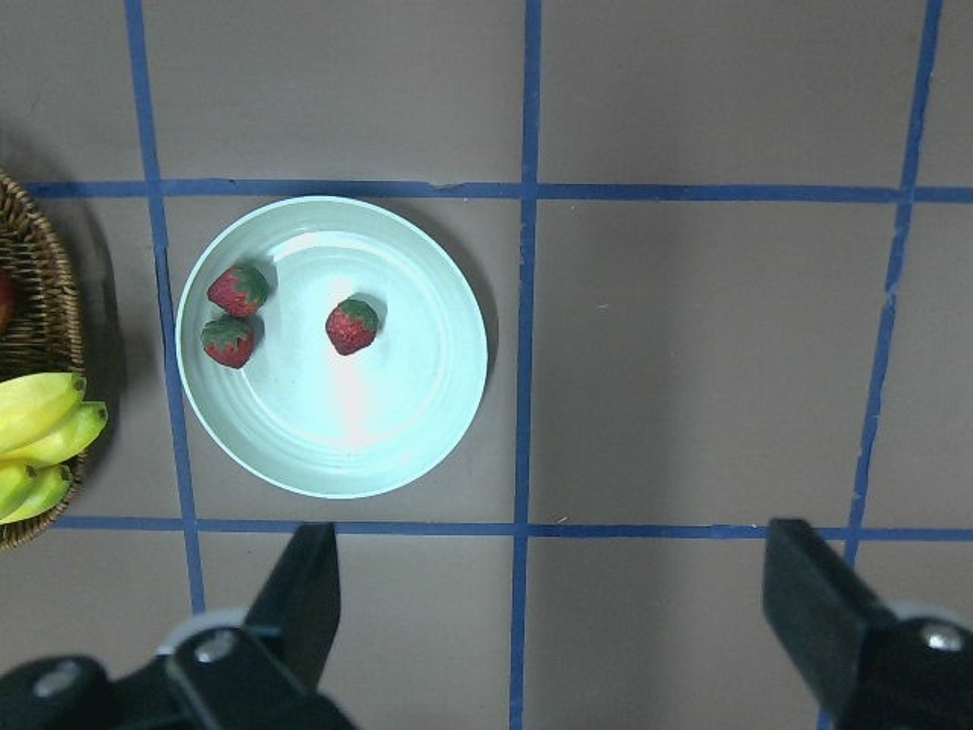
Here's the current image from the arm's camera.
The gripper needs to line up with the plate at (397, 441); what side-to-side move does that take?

8.7 centimetres to the left

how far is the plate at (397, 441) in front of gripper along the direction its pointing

31.1 centimetres

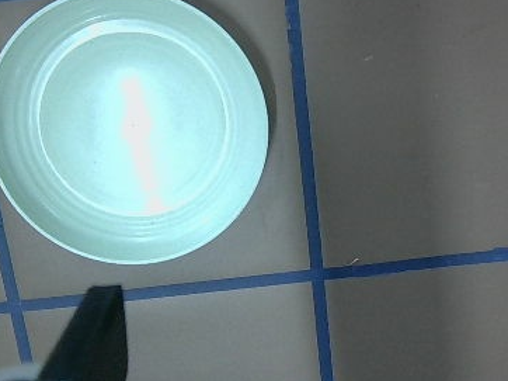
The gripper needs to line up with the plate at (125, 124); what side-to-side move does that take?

12.6 centimetres to the left

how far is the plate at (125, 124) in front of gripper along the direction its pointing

31.7 centimetres

